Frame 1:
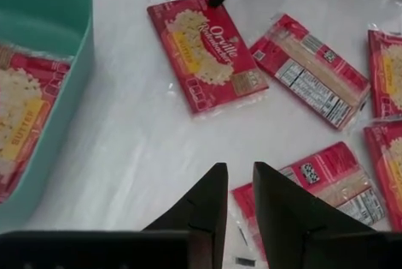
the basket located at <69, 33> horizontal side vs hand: left
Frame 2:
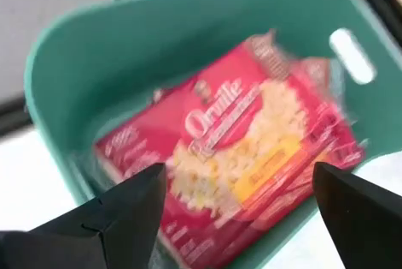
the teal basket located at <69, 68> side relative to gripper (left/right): left
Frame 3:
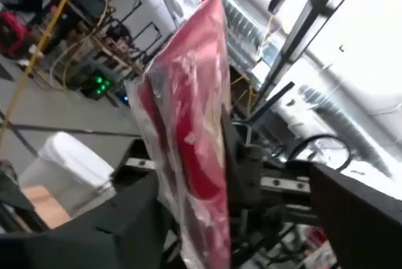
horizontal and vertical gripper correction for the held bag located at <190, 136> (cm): left: 1.8, up: 2.6
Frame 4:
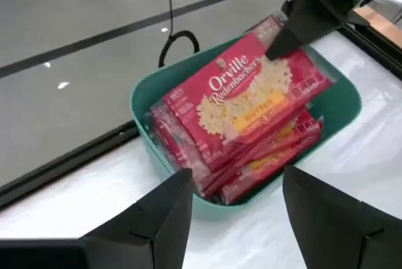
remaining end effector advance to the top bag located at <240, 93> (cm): 21.9
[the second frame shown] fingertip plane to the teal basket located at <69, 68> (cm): 6.1
